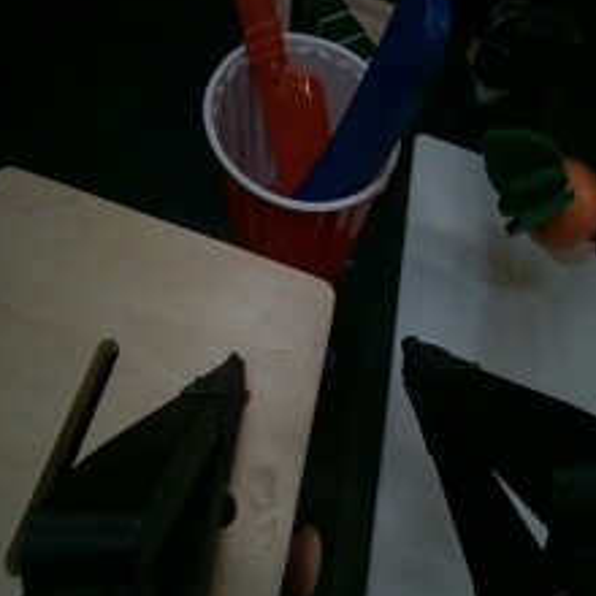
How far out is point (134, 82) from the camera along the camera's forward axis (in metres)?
0.352

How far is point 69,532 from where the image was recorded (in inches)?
2.80

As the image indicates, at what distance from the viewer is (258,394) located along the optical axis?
151mm

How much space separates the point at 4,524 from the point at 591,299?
370 mm

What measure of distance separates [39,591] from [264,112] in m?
0.215

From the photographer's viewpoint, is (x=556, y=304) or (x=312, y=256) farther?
(x=556, y=304)

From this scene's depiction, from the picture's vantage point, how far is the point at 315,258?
0.753 ft

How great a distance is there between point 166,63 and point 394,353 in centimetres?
26.3

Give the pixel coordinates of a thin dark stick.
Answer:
[63,459]

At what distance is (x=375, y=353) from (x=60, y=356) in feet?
0.626

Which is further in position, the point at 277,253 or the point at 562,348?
the point at 562,348

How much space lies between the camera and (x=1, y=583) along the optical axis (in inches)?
4.77

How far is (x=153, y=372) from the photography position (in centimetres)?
15.1

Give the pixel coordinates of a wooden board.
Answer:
(104, 337)

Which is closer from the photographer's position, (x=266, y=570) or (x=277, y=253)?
(x=266, y=570)

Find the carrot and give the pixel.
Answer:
(570, 207)

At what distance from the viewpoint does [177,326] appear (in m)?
0.159

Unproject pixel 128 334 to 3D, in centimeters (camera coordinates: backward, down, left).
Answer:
(-15.6, 1.0, 6.1)

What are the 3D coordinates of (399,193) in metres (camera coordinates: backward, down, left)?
(-0.343, -0.063, -0.083)

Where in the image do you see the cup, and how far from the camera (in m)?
[293, 234], 0.210 m

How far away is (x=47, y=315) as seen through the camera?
15.5 centimetres
